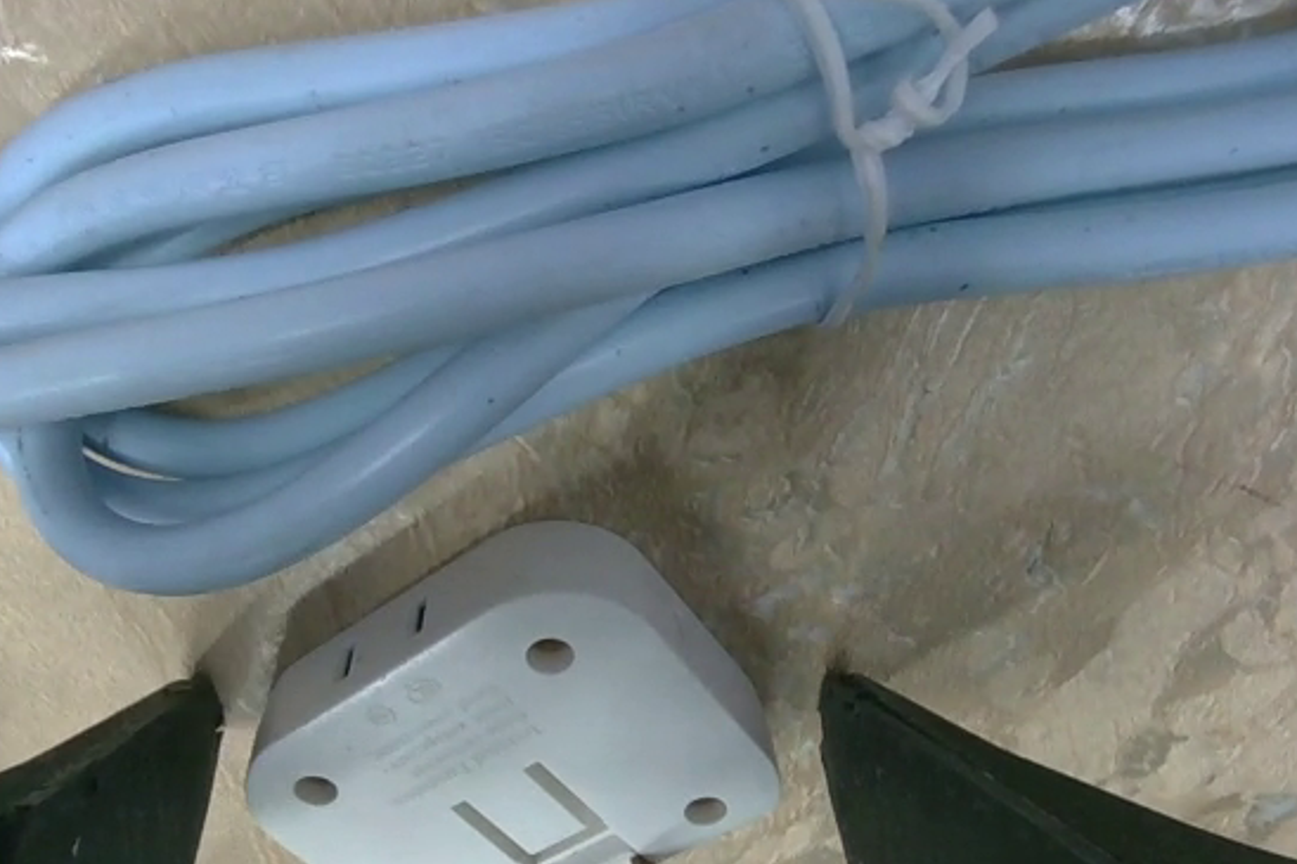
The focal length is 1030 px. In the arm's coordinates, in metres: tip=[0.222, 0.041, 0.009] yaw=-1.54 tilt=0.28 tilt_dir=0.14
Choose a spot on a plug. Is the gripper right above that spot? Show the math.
Plug: pixel (517, 742)
Where the gripper would land: (519, 724)
Gap right in the image ≈ 0.000 m
Gap up in the image ≈ 0.008 m
Image right, in the arm's axes = (cos(yaw), sin(yaw)) = (cos(-1.54), sin(-1.54)) = (0.031, -1.000)
Image up, in the arm's axes = (-sin(yaw), cos(yaw)) = (1.000, 0.031)
Move = gap right · image right + gap up · image up = 0.000 · (0.031, -1.000) + 0.008 · (1.000, 0.031) = (0.008, 0.000) m
Goal = tip + move = (0.222, 0.041) + (0.008, 0.000) = (0.230, 0.041) m
Distance to move = √(0.008² + 0.000²) = 0.008 m
Lined up (within 0.02 m)? 0.008 < 0.02, so yes
